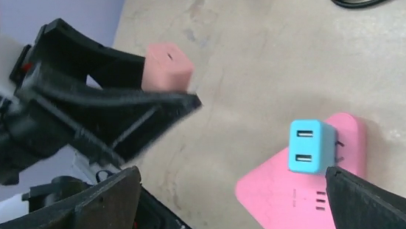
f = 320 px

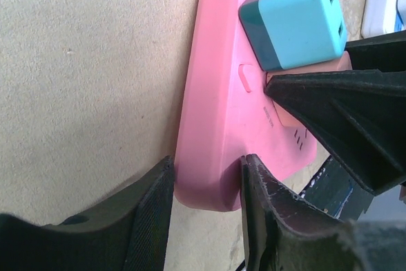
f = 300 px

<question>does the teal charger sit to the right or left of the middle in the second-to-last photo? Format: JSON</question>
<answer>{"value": "right"}</answer>
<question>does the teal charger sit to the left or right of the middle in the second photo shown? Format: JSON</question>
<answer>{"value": "right"}</answer>
